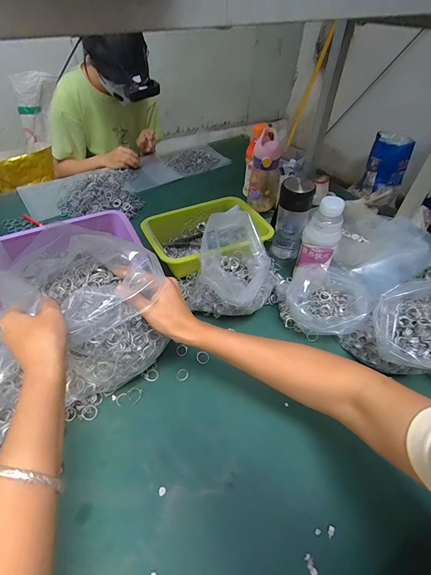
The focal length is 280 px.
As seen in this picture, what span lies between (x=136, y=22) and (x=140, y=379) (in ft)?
1.455

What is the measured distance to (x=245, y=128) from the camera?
2082 millimetres

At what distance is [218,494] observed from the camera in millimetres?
367

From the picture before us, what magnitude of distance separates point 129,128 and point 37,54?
1.672ft

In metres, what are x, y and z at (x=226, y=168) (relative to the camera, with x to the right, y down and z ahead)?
(0.039, -0.412, 0.972)

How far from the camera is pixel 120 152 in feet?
3.079

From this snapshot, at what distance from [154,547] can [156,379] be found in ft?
0.686

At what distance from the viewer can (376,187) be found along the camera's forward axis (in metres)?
2.090

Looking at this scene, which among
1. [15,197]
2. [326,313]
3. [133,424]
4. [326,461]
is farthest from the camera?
[15,197]

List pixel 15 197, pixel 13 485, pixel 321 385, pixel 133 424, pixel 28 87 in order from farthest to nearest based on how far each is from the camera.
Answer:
pixel 28 87 → pixel 15 197 → pixel 133 424 → pixel 321 385 → pixel 13 485

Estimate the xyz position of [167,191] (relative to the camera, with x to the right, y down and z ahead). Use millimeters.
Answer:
(-150, -299, 868)

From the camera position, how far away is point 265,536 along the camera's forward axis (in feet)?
1.114

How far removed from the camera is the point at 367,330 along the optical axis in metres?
0.477

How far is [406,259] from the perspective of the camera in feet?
2.099

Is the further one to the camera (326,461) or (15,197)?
(15,197)

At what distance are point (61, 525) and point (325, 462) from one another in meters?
0.347

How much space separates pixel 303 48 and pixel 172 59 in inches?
42.48

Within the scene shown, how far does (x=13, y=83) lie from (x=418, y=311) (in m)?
1.740

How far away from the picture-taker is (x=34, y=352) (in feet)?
0.892

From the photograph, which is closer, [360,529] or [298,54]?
[360,529]

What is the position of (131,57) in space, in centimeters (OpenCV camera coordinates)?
(-24.2, -66.3, 80.5)

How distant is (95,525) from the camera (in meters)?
0.347

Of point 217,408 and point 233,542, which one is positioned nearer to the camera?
point 233,542
